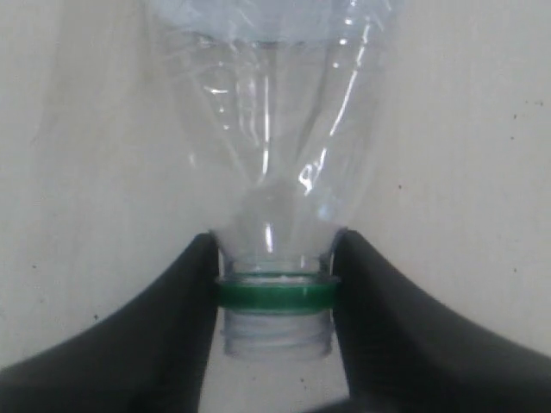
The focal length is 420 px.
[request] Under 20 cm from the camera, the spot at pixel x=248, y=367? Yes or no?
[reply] yes
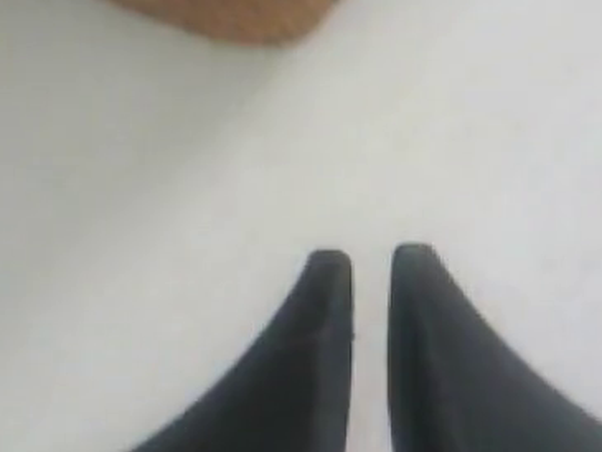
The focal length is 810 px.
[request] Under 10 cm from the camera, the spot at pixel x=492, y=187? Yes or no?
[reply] no
